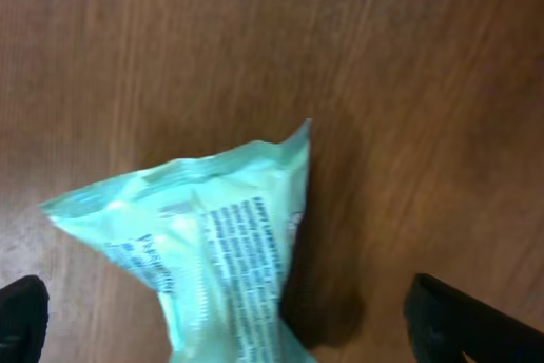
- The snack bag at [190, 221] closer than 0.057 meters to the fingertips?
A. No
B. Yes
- B.
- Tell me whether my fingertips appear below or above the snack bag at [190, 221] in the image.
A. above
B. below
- B.
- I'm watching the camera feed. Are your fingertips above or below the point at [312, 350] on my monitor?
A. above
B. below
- A.
